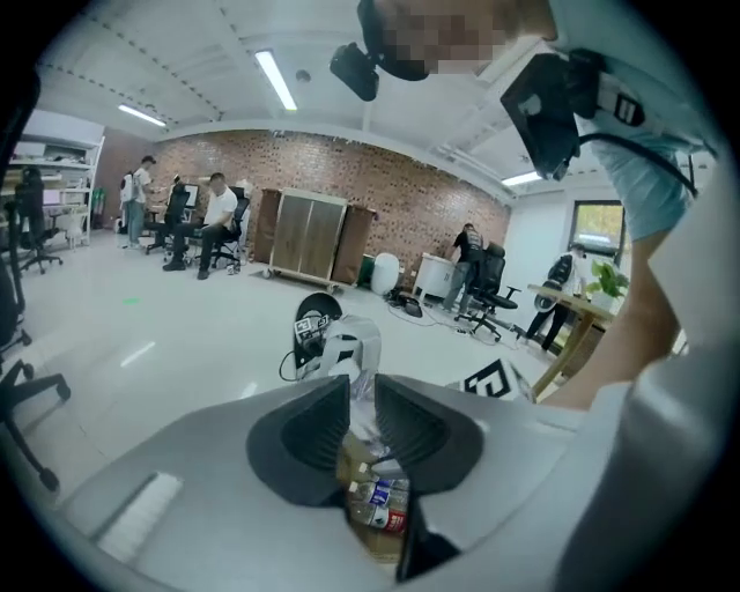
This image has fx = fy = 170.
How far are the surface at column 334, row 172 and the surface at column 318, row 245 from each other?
71 inches
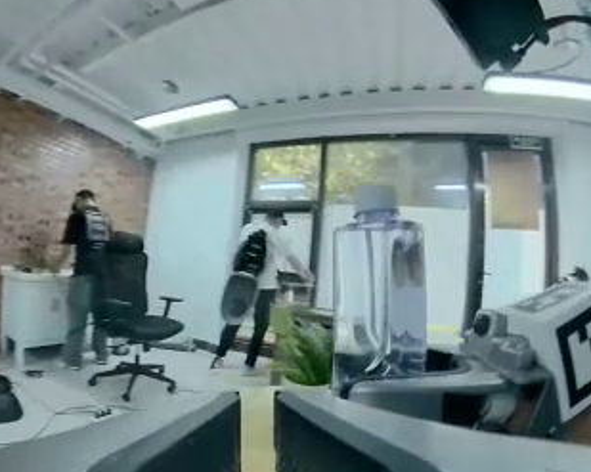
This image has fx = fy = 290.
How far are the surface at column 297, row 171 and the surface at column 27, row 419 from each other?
137 inches
